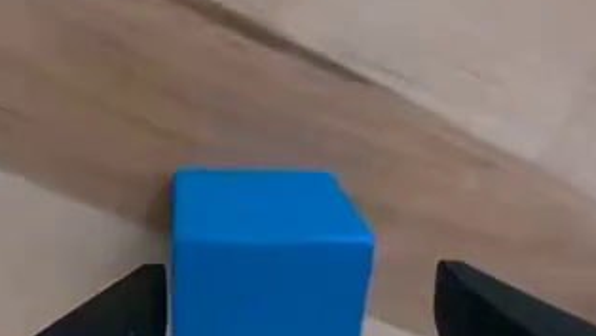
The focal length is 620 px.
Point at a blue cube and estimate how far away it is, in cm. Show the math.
Position in the image: (272, 236)
Edges: (171, 282), (367, 282)
Size in the image = 367 − 171 = 196 px
Physical size ≈ 2.9 cm
Depth = focal length × physical size / size in the image = 620 × 2.9 / 196 = 9.2 cm
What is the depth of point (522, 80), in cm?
11.9
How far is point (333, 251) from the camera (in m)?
0.091
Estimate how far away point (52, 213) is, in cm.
11.8
